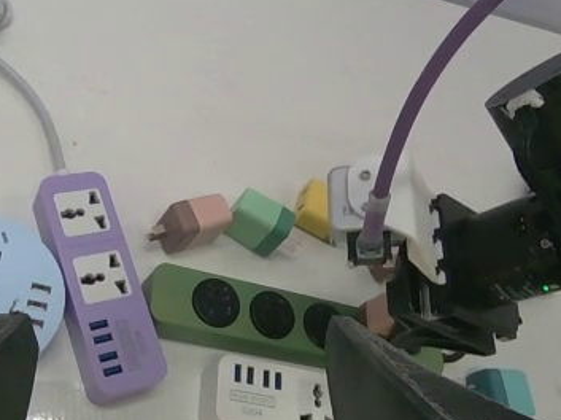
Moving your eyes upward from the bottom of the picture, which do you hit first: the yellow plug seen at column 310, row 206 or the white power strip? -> the white power strip
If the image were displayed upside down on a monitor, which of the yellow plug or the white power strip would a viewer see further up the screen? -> the white power strip
